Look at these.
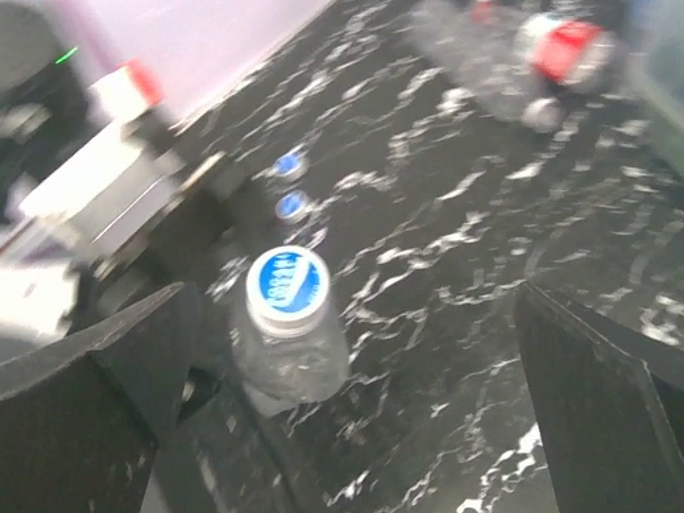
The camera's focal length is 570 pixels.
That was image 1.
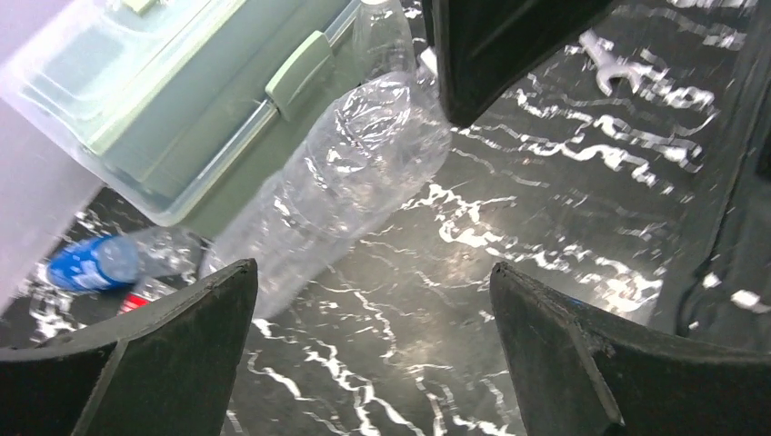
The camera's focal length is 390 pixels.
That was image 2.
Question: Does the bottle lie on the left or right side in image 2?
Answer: left

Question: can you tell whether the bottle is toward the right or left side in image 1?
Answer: right

